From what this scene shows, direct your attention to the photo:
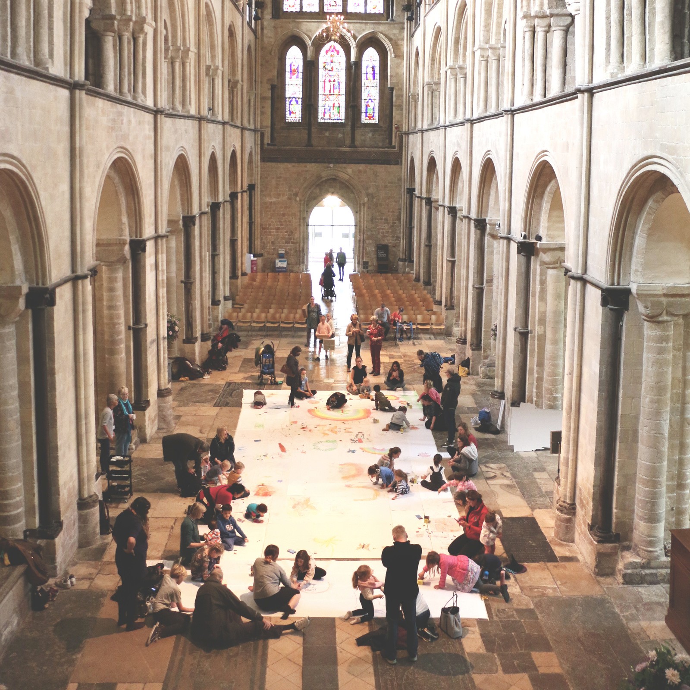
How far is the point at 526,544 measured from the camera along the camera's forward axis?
41.1 feet

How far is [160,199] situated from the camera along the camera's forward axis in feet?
56.0

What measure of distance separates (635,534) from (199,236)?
14.4m

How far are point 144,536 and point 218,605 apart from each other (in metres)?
1.27

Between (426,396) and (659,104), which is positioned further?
(426,396)

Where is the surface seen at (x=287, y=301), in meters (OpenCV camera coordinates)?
(-1.77, -1.33, 28.75)

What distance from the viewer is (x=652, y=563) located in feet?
37.0

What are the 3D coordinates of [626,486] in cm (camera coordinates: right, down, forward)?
(345, 173, 1146)

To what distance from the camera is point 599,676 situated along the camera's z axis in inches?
371

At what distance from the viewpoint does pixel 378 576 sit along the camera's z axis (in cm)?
1140

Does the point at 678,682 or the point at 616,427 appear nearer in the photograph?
the point at 678,682

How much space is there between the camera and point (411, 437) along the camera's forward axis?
55.4 feet

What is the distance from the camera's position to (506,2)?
18.0 metres

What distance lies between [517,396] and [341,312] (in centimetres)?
1389

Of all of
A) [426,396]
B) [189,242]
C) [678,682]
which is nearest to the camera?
[678,682]

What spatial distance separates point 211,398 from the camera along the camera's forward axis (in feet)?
64.1

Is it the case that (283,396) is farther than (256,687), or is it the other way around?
(283,396)

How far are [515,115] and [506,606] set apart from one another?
9576 mm

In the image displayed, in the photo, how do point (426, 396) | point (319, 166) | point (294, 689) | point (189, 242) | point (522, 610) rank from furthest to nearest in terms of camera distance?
point (319, 166)
point (189, 242)
point (426, 396)
point (522, 610)
point (294, 689)

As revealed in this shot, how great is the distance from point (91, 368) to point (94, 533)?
85.2 inches

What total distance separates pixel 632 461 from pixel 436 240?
2076cm

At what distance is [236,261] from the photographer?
3086 centimetres

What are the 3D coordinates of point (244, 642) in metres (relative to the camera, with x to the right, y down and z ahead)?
(-1.07, 3.17, 10.00)
